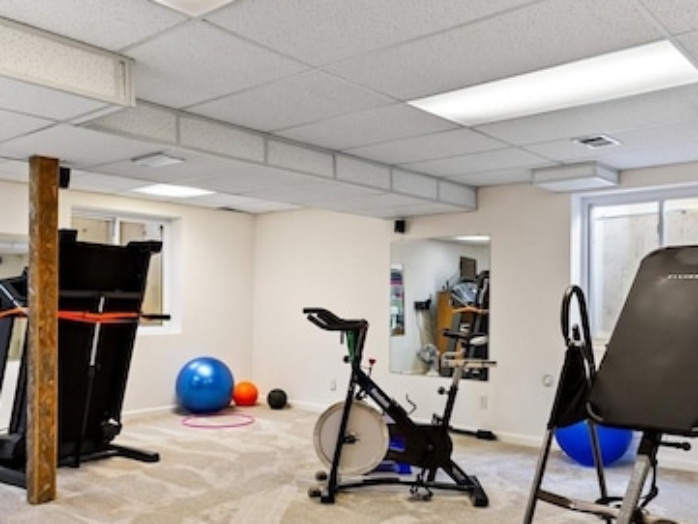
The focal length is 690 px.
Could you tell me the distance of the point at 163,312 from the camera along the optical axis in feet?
26.2

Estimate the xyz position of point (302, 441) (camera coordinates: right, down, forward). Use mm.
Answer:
(-424, 1644, 6143)

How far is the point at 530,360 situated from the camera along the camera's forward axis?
6.23m

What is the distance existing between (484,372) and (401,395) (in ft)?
3.41

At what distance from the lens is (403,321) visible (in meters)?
7.23

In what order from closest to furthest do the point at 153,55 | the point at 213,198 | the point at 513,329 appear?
the point at 153,55
the point at 513,329
the point at 213,198

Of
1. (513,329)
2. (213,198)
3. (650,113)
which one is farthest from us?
(213,198)

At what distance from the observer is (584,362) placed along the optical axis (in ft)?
8.67

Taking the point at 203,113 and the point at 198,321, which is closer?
the point at 203,113

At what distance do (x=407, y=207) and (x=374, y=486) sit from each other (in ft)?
9.16

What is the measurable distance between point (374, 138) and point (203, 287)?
13.5 feet

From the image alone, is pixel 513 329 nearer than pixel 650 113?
No

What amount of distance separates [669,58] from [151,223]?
6019 mm

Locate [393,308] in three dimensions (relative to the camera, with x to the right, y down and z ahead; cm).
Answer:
(47, 51, 733)

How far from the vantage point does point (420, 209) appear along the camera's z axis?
6623 mm

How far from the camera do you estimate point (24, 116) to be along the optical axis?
3616 mm

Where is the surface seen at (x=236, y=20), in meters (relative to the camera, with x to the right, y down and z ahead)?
(-0.44, -0.93, 2.76)

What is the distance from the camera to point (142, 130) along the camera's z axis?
3927 millimetres

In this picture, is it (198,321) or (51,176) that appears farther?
(198,321)

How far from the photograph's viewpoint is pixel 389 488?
4.63 m

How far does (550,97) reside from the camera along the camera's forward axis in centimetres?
380

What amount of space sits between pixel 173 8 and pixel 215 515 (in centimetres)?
278

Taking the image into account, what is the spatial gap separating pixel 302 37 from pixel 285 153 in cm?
188
